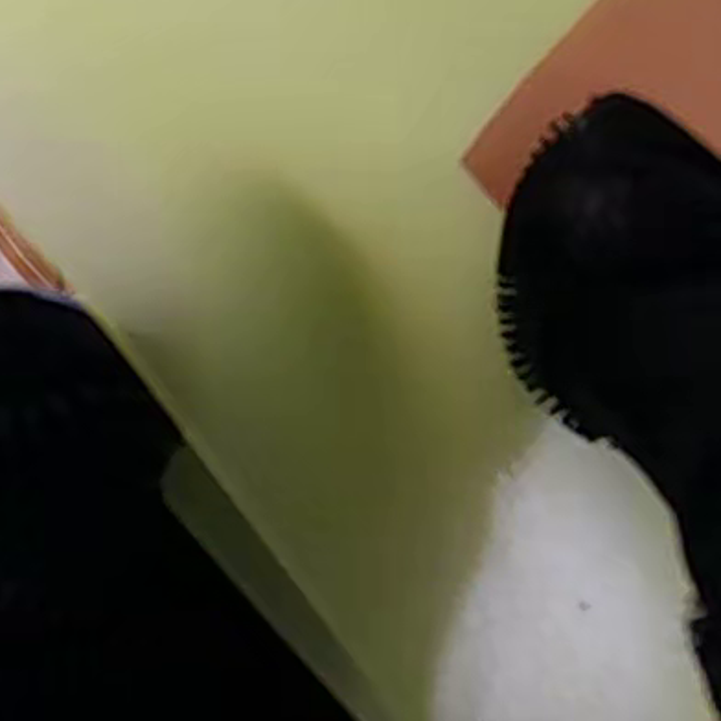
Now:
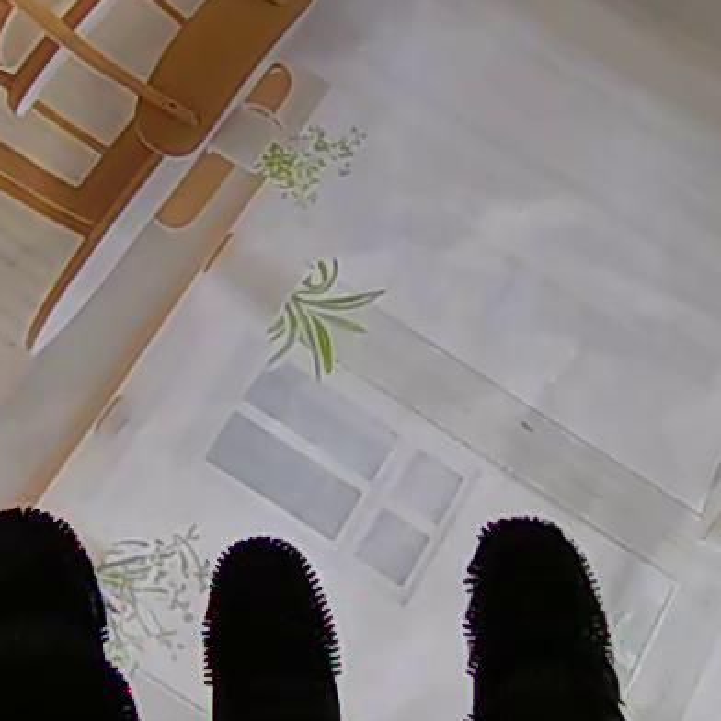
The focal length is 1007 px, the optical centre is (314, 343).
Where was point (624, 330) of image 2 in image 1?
hidden
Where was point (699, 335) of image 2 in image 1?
hidden
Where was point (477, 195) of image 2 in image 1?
hidden
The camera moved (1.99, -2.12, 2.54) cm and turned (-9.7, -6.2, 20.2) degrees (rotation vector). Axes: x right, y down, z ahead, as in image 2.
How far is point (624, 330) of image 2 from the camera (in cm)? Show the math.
In image 1: hidden, so can't triangulate
Estimated depth ≈ 68.2 cm
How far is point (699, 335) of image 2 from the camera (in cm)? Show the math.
In image 1: hidden, so can't triangulate
Estimated depth ≈ 69.0 cm
